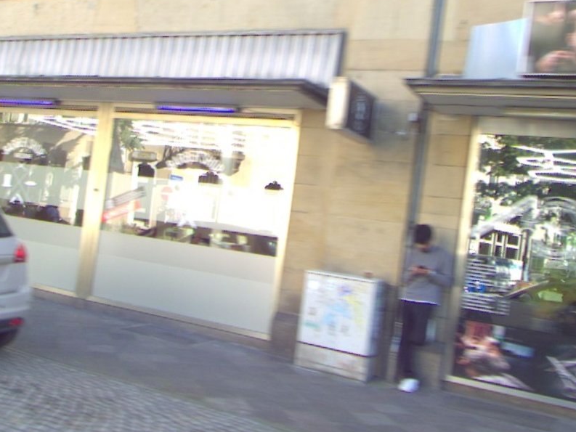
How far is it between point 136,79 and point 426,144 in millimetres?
4026

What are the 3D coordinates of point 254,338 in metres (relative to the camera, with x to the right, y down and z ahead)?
(-0.42, 1.43, 8.67)

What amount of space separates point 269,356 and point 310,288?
1.00 m

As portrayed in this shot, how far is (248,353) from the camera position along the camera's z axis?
8.40 m

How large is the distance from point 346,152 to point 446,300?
75.3 inches

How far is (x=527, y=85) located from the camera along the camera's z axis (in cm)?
661

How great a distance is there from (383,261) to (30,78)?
5080 millimetres

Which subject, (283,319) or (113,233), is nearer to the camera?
(283,319)

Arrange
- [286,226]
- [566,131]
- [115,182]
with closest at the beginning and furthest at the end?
[566,131] → [286,226] → [115,182]

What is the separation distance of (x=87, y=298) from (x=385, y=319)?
4.27 meters

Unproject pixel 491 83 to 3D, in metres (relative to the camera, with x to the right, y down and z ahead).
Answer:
(1.81, -1.15, 6.72)

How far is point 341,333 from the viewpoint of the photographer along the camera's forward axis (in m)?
7.77

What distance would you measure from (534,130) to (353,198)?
196 cm

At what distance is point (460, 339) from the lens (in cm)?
770

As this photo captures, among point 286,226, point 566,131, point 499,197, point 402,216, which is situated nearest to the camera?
point 566,131

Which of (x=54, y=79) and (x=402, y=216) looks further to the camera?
(x=54, y=79)

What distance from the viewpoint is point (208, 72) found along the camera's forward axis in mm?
9072

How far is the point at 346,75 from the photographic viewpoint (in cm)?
846

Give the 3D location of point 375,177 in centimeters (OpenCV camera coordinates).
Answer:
(95, -41, 814)

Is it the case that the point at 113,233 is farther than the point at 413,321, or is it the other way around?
the point at 113,233

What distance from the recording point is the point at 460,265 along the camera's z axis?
7807 millimetres

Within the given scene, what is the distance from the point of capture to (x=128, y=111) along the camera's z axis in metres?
9.75

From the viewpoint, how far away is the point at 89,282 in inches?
386
